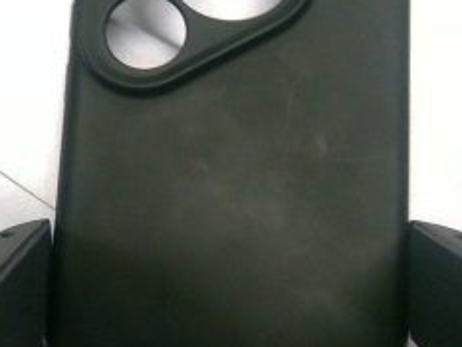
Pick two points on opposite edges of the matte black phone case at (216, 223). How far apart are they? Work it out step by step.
Physical size ≈ 6.9 cm
Edge pixels: (58, 222), (405, 225)
Apparent size = √((405 - 58)² + (225 - 222)²) = 347 px
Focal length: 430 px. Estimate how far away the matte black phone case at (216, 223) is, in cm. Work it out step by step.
Distance = focal length · physical size / apparent size = 430 · 6.9 / 347 = 8.6 cm
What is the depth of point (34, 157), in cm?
10.4
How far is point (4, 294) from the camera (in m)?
0.067
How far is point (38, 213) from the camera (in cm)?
10.3
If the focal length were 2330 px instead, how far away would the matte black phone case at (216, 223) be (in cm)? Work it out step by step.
Distance = focal length · physical size / apparent size = 2330 · 6.9 / 347 = 46.3 cm
